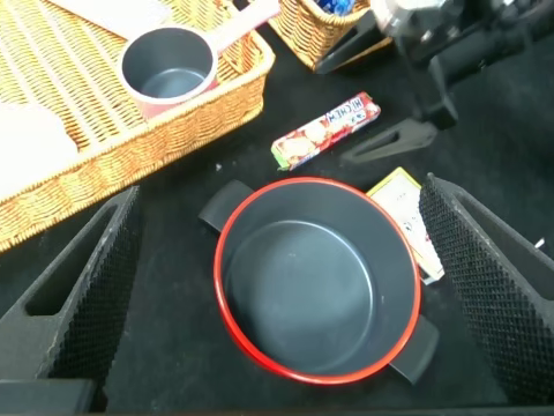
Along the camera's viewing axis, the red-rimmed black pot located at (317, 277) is 0.326 m out.
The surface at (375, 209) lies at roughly 0.293 m from the camera.
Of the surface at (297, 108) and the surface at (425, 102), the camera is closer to the surface at (425, 102).
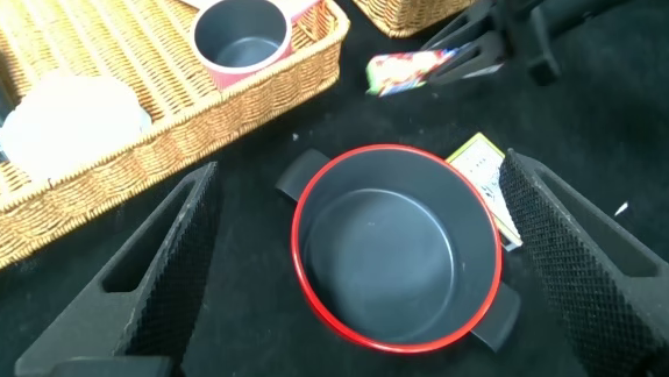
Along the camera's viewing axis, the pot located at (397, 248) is 0.322 m out.
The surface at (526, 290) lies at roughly 0.319 m from the camera.
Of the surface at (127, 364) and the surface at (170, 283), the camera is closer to the surface at (127, 364).
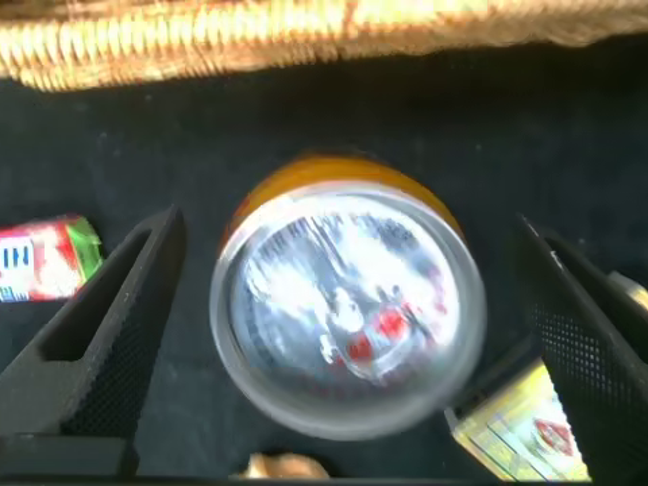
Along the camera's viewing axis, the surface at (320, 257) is 0.106 m out.
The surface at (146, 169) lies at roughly 0.169 m from the camera.
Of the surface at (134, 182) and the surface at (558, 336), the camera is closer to the surface at (558, 336).
